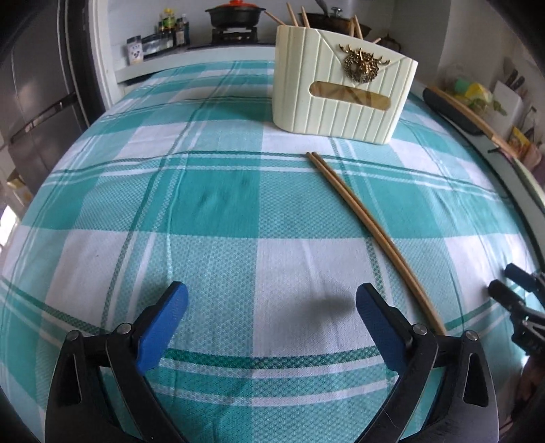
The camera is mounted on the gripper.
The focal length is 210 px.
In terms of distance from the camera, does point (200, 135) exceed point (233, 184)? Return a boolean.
True
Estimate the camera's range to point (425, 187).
About 191 millimeters
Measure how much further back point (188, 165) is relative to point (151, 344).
About 117 millimeters
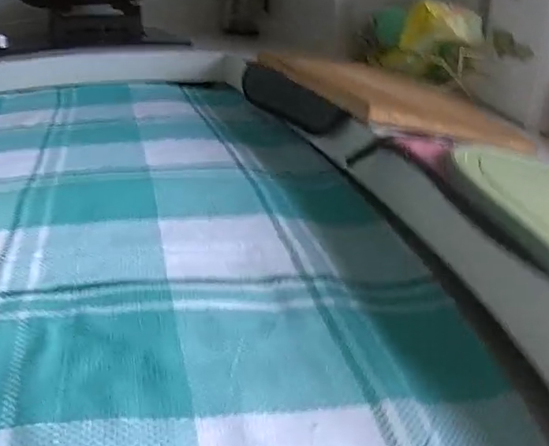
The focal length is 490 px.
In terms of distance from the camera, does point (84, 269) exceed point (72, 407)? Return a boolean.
True
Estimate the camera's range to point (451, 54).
About 733 millimeters
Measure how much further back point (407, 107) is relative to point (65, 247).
About 147 millimeters
